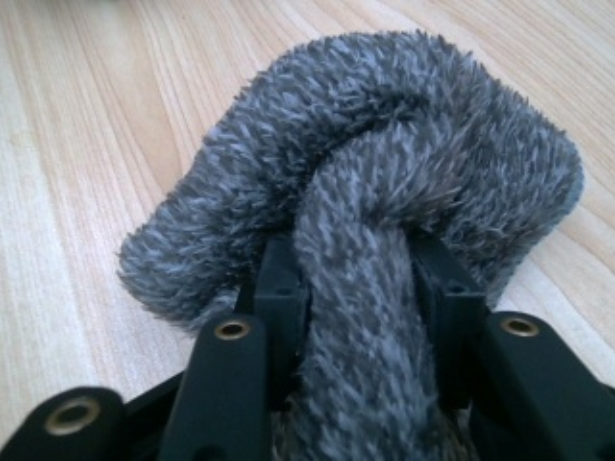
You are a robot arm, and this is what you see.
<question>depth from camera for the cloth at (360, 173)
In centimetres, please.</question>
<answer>7.8 centimetres.</answer>
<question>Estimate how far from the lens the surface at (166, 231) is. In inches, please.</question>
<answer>3.4 inches.</answer>
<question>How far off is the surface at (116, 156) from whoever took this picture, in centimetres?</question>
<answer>14.9 centimetres.</answer>
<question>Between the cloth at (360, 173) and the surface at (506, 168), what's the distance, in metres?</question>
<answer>0.034 metres.</answer>
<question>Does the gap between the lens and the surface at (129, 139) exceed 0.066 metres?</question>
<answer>Yes.</answer>
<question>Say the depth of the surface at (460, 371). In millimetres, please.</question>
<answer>73 millimetres.</answer>
